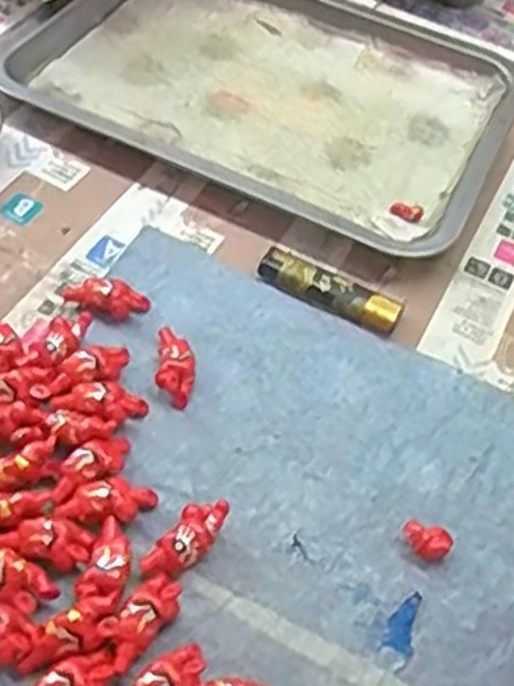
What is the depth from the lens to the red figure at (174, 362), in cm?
41.7
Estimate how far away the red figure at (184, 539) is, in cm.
36.1
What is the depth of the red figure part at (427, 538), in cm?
37.1
